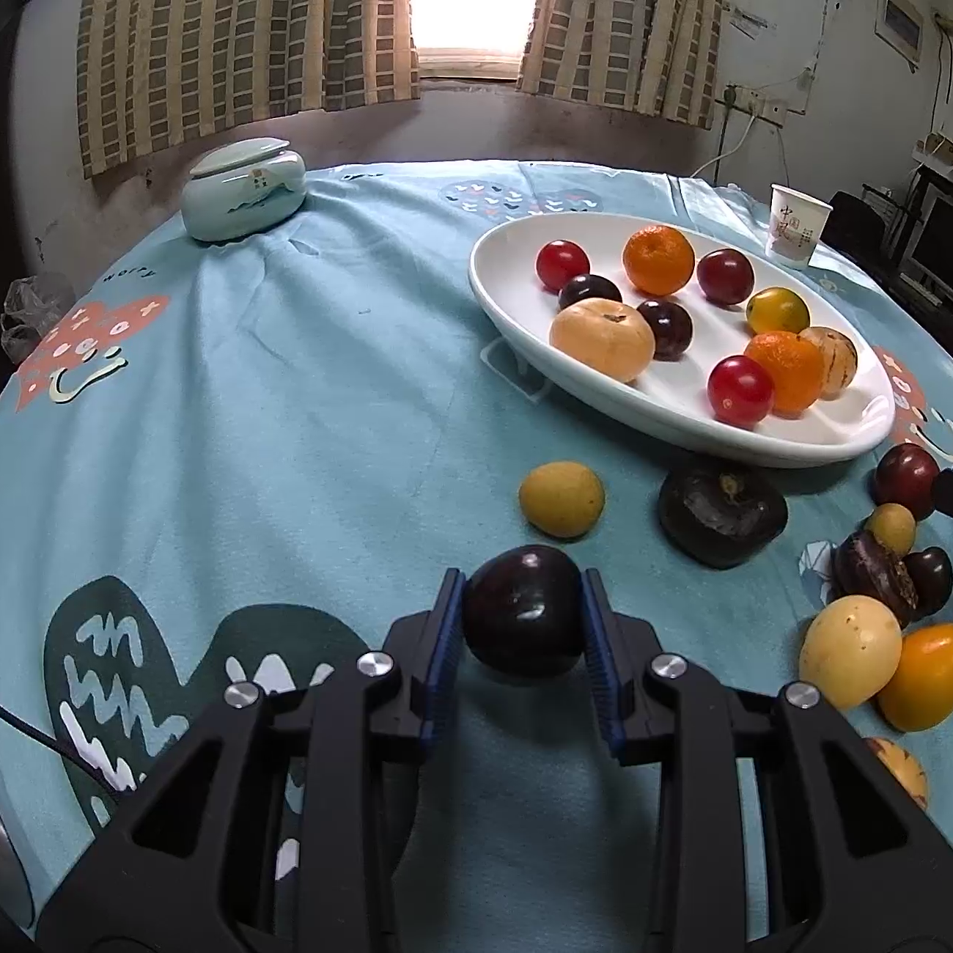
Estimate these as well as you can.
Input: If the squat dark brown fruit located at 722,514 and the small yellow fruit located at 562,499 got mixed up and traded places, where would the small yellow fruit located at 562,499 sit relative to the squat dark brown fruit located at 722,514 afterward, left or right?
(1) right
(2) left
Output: 1
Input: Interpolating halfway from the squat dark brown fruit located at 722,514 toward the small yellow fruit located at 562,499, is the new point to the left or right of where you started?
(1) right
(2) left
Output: 2
